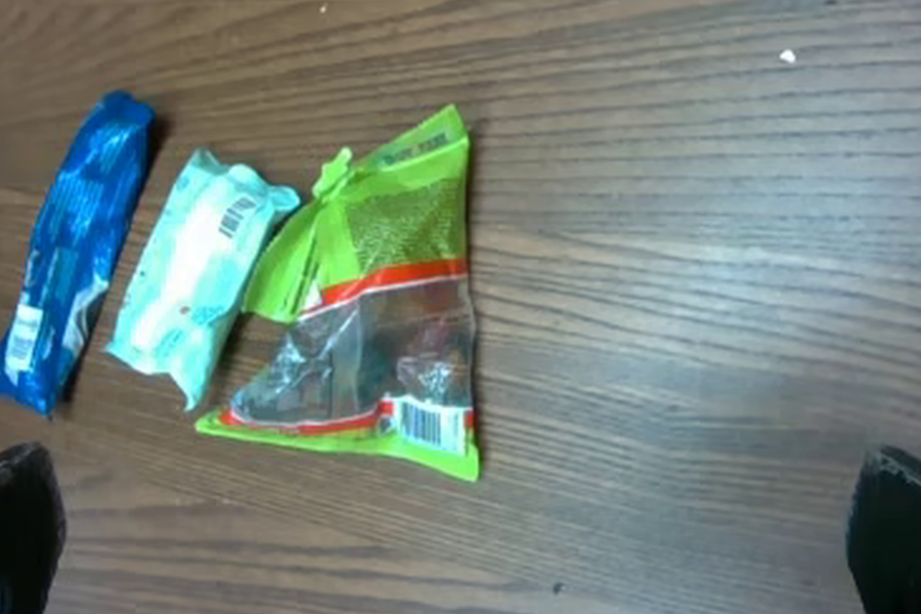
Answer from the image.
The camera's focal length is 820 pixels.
The blue packet at pixel (81, 230) lies roughly 44.1 cm from the fingertips.
